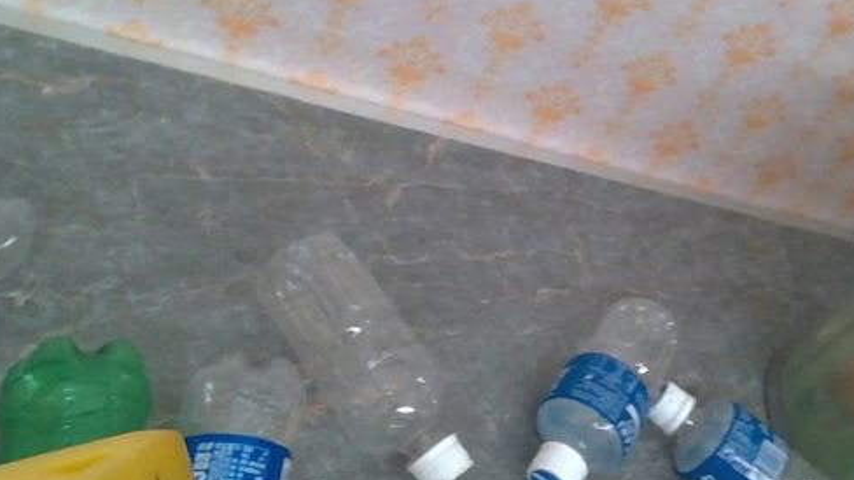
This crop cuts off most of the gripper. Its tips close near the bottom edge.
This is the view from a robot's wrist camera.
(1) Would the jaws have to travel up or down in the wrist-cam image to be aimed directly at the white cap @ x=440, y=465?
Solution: down
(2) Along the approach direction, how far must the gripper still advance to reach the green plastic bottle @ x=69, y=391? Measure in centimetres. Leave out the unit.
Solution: 16.7
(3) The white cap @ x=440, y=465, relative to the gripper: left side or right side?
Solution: left
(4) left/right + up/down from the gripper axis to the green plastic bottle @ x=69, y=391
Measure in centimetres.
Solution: 20.4 to the left / 13.5 down
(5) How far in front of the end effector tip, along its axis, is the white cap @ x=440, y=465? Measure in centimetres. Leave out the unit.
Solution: 20.3
